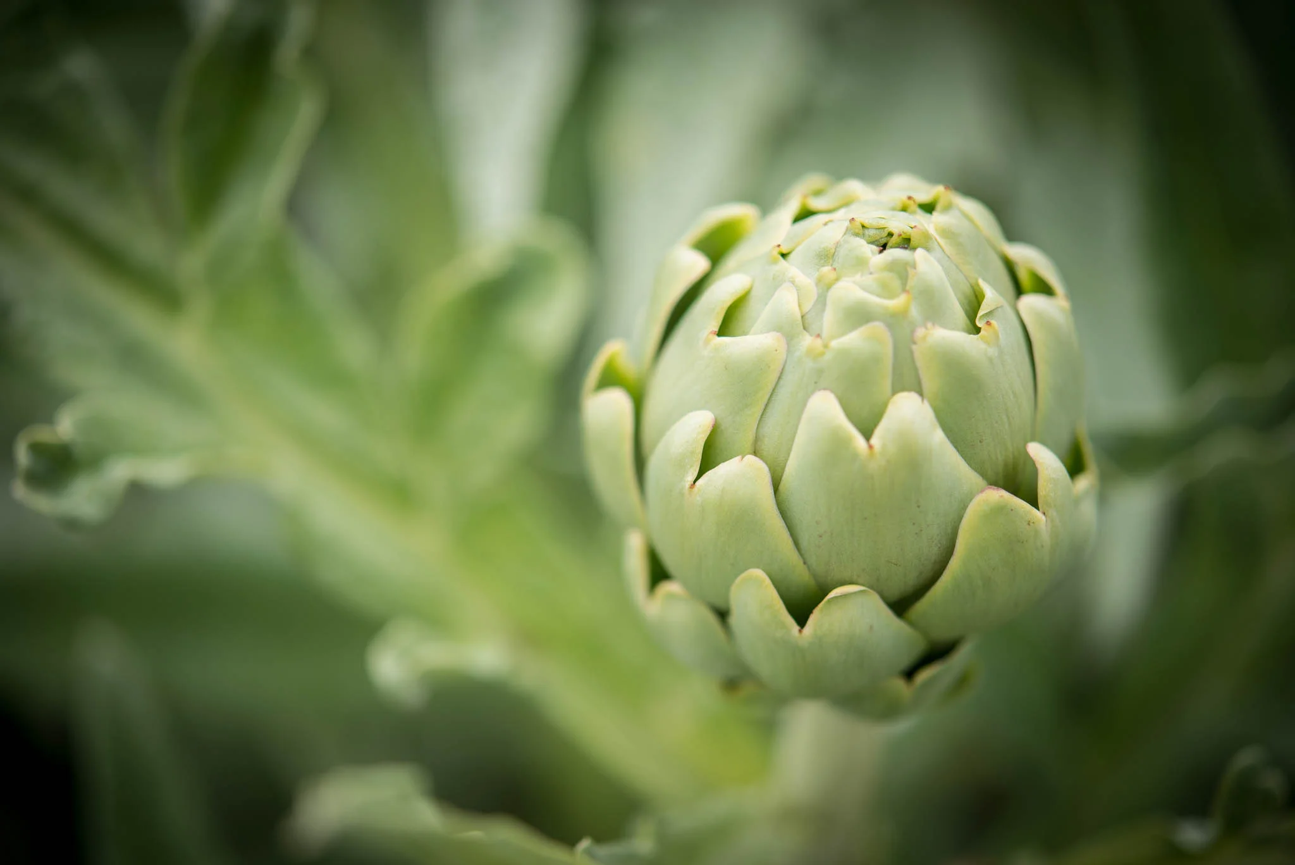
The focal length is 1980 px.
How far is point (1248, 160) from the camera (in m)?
0.462
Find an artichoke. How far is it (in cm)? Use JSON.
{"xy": [846, 440], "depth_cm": 32.7}
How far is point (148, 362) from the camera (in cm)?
43.9
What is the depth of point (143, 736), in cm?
45.6
